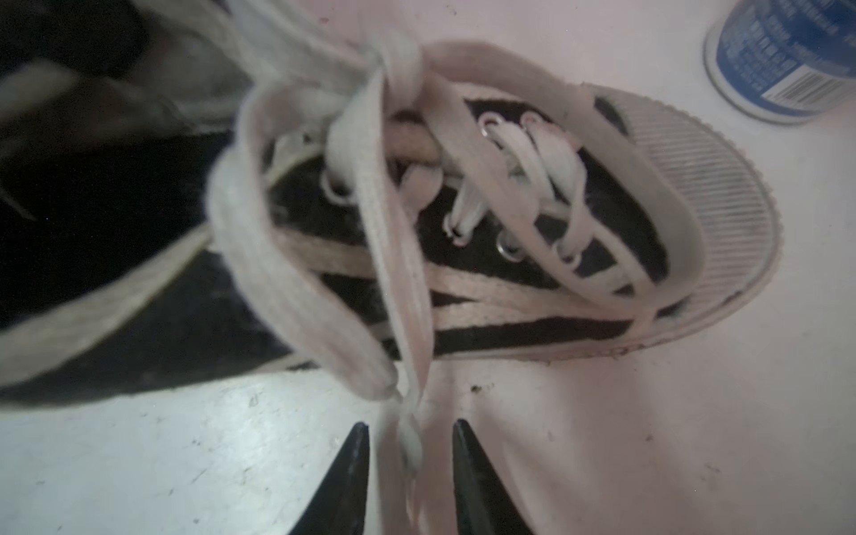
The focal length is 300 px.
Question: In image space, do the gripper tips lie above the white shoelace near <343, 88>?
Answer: No

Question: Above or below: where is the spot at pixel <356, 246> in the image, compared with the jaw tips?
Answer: Above

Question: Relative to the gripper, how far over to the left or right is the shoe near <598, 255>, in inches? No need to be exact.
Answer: 2in to the right

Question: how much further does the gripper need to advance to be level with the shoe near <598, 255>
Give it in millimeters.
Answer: About 18mm

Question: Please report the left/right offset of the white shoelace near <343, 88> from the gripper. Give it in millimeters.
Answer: 14mm to the left

